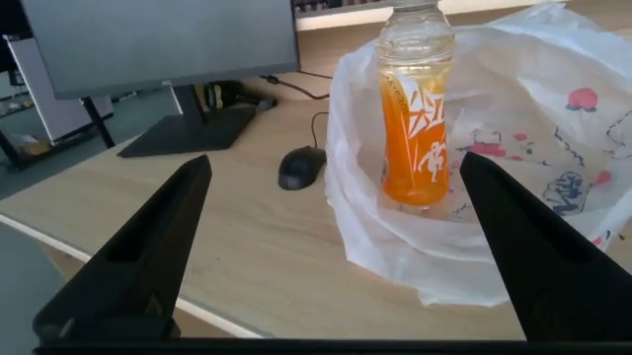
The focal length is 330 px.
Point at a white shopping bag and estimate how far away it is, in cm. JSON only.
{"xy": [538, 108], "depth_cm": 38.4}
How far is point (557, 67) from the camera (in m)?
0.341
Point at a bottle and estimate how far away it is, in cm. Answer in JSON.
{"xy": [416, 40], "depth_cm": 25.6}
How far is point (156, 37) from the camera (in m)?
0.574
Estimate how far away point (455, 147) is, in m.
0.445
